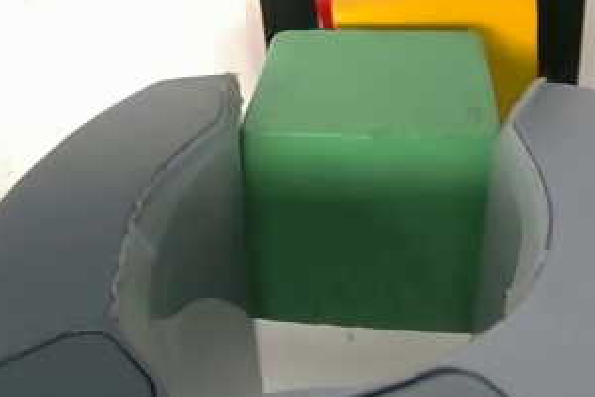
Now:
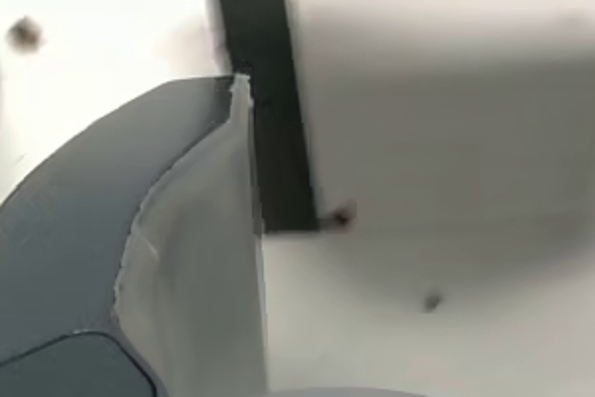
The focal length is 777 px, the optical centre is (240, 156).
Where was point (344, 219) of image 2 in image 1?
out of view
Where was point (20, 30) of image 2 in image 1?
out of view
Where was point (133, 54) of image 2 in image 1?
out of view
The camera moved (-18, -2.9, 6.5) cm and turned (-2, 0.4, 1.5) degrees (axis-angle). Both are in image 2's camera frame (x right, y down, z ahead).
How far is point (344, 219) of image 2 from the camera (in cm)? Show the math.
Same point in image 1: out of view, so can't triangulate
Depth by eye ≈ 23.0 cm
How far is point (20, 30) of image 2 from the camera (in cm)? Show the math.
Same point in image 1: out of view, so can't triangulate
Depth by eye ≈ 20.8 cm
